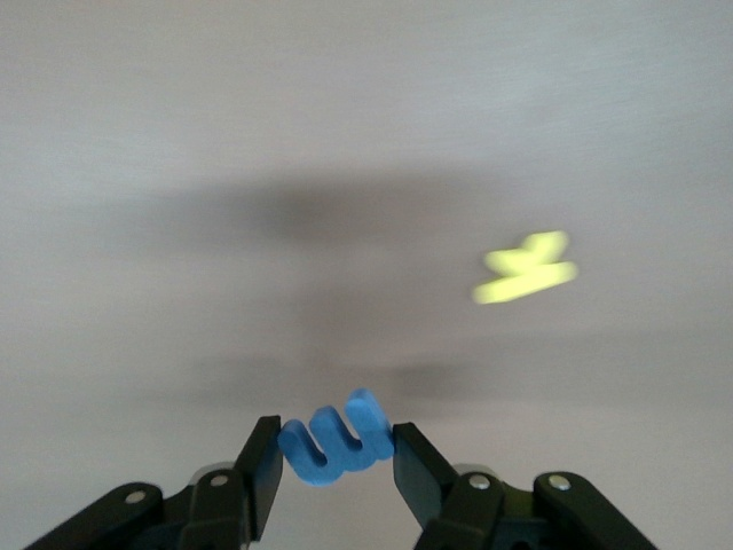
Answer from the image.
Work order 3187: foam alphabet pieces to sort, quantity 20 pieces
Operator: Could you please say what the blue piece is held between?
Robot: The black gripper fingers.
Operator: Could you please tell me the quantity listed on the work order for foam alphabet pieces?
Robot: 20 pieces
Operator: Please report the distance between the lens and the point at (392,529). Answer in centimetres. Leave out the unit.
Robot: 23.2
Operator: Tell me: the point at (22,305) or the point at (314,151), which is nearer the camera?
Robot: point at (314,151)
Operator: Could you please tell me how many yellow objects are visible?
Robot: There is one yellow object.
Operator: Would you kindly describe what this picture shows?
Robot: A black gripper holds a wavy blue letter-shaped piece above a plain grey surface, with a blurry yellow letter-shaped piece lying further away.
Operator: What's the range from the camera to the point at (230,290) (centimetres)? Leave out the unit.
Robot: 20.9
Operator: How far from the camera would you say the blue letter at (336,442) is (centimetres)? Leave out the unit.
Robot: 14.2
